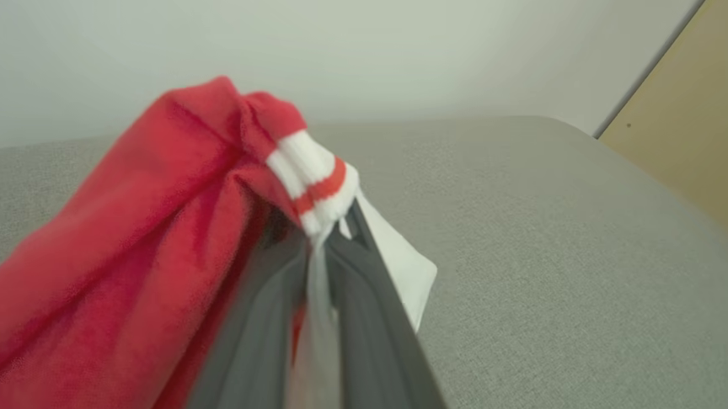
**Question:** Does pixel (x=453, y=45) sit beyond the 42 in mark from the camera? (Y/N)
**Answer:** N

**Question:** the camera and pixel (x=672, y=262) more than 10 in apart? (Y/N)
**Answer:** Y

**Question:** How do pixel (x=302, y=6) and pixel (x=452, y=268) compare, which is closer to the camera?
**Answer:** pixel (x=452, y=268)

